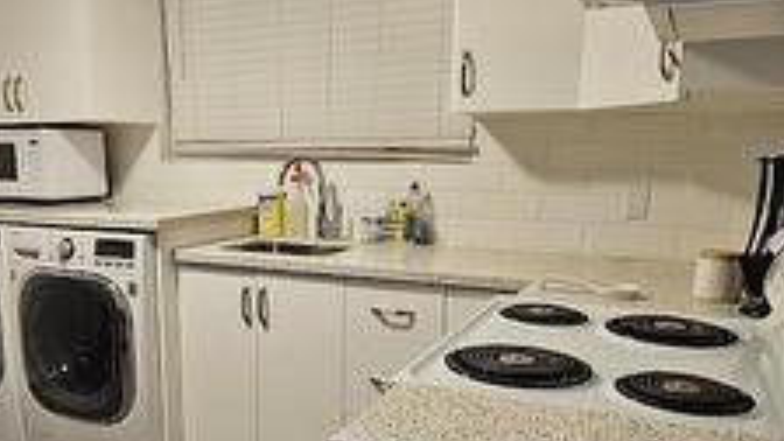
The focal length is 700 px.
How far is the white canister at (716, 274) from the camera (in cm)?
171.9
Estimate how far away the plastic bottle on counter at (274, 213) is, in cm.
294.1
